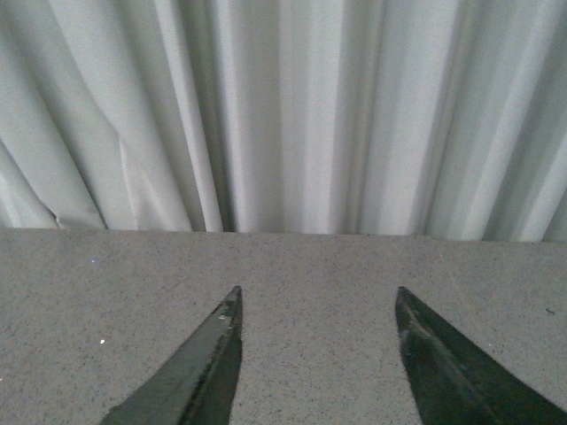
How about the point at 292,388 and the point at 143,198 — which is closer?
the point at 292,388

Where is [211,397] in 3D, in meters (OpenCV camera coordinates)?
(-0.013, 0.033, 0.065)

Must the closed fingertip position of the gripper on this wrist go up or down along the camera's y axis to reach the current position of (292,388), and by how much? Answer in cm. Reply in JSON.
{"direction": "down", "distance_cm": 15.6}

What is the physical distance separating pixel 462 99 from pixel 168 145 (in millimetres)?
453

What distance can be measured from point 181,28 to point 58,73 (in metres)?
0.204

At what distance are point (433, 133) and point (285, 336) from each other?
0.353 metres

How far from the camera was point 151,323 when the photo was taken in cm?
43.8

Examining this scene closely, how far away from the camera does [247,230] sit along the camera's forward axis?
2.043 feet

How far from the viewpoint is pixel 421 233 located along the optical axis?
63.5cm

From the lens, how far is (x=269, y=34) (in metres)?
0.473

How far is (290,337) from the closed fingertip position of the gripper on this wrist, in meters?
0.340

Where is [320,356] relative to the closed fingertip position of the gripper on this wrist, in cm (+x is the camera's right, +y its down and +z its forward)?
(3.3, 13.5, 29.5)

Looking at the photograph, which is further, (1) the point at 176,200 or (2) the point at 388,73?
(1) the point at 176,200

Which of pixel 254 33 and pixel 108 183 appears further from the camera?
pixel 108 183

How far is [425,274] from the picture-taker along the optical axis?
1.678 feet

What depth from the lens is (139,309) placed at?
459 mm

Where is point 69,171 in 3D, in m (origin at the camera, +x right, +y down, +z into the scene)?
(-0.346, -0.073, 0.564)

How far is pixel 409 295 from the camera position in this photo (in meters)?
0.093

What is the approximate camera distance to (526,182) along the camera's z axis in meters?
0.557

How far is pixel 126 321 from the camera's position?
0.442 m

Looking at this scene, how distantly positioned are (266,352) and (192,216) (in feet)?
1.024

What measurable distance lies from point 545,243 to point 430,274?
0.227m

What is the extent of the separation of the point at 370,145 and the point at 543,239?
34.0 centimetres

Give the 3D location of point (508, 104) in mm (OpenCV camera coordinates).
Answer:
(304, -153, 473)

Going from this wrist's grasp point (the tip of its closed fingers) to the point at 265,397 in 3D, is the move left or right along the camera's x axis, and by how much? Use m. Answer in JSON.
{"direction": "left", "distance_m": 0.027}

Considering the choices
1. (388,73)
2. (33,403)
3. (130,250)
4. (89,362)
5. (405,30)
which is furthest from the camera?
(130,250)

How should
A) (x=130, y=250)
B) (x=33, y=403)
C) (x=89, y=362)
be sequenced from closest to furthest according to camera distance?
(x=33, y=403)
(x=89, y=362)
(x=130, y=250)
